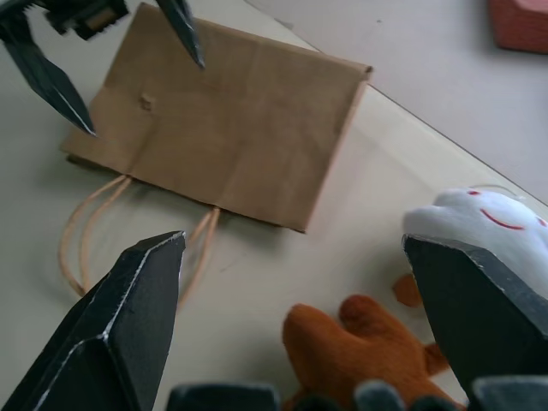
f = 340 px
[request] i need the depth for pixel (150, 256)
Roughly is fine.
[reply] 8 cm
[request] More than 20 cm between the camera and pixel (267, 14)? Reply YES or NO.
[reply] YES
[request] What's the range from the camera to pixel (485, 219)? Roughly is fine.
[reply] 19 cm
[request] From the camera, how far is pixel (409, 180)? Roughly is fine.
[reply] 27 cm
[request] How far back from the lens is pixel (50, 190)? Roughly is fine.
[reply] 26 cm
[request] What's the z-distance of pixel (223, 140) from the camera? Roughly is fine.
[reply] 26 cm
[request] What's the z-distance of pixel (285, 135) from the camera? Roughly is fine.
[reply] 25 cm
